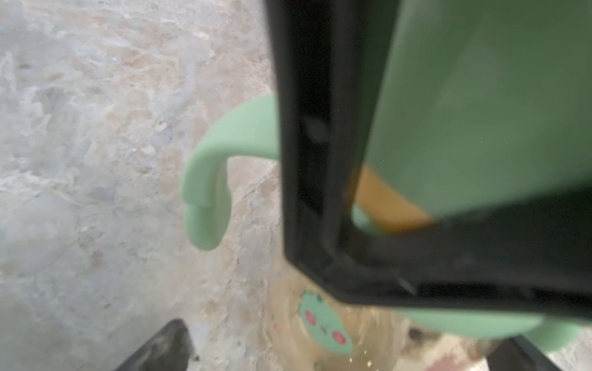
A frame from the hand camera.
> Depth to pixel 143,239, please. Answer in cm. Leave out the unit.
15.2
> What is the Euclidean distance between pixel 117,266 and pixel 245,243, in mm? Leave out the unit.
50
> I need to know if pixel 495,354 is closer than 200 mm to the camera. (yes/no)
yes
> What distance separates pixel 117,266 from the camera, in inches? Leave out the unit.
5.7
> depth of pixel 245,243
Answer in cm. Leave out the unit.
15.5
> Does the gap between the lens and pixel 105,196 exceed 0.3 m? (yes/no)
no
